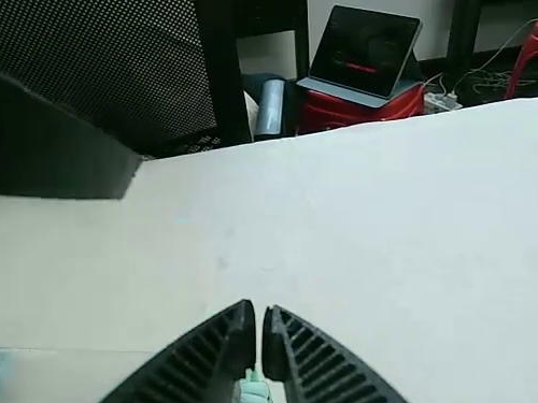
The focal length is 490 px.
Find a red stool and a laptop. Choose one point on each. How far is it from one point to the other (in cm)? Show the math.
Red stool: at (323, 113), depth: about 110.3 cm
Laptop: at (364, 65), depth: about 106.0 cm
Gap across the image: about 12.4 cm
Depth gap = 110.3 - 106.0 = 4.3 cm
Straight-line distance = sqrt(gap across the image^2 + depth gap^2) = sqrt(12.4^2 + 4.3^2) = 13.1 cm
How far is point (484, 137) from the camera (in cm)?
42.1
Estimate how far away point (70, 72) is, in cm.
49.2
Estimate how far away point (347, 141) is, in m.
0.438
